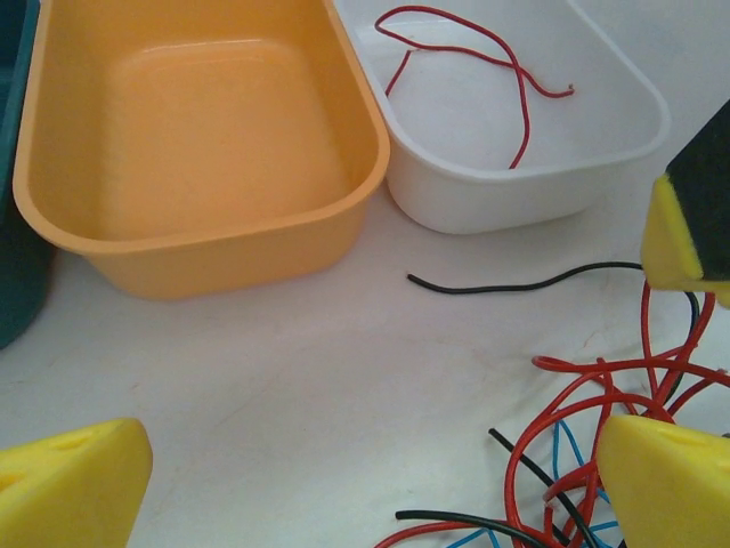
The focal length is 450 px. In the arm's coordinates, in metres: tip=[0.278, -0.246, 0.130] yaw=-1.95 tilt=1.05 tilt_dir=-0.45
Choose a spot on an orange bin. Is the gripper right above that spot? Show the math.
Orange bin: at (203, 147)
Going straight down, the gripper lands at: (343, 508)
Offset right in the image ≈ -0.095 m
Offset up in the image ≈ 0.206 m
Image right, in the arm's axes = (cos(yaw), sin(yaw)) = (cos(-1.95), sin(-1.95)) = (-0.370, -0.929)
Image up, in the arm's axes = (-sin(yaw), cos(yaw)) = (0.929, -0.370)
Move = offset right × image right + offset up × image up = -0.095 × (-0.370, -0.929) + 0.206 × (0.929, -0.370) = (0.227, 0.012) m
Target = tip + move = (0.278, -0.246) + (0.227, 0.012) = (0.505, -0.234) m
Length of the move = √(0.227² + 0.012²) = 0.227 m
Lined up (within 0.02 m)? 0.227 ≥ 0.02, so no
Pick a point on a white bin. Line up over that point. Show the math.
White bin: at (452, 114)
Going straight down, the gripper lands at: (343, 508)
Offset right in the image ≈ 0.073 m
Offset up in the image ≈ 0.254 m
Image right, in the arm's axes = (cos(yaw), sin(yaw)) = (cos(-1.95), sin(-1.95)) = (-0.370, -0.929)
Image up, in the arm's axes = (-sin(yaw), cos(yaw)) = (0.929, -0.370)
Move = offset right × image right + offset up × image up = 0.073 × (-0.370, -0.929) + 0.254 × (0.929, -0.370) = (0.209, -0.162) m
Target = tip + move = (0.278, -0.246) + (0.209, -0.162) = (0.487, -0.408) m
Length of the move = √(0.209² + (-0.162)²) = 0.264 m
Lined up before the move (within 0.02 m)? 0.264 ≥ 0.02, so no
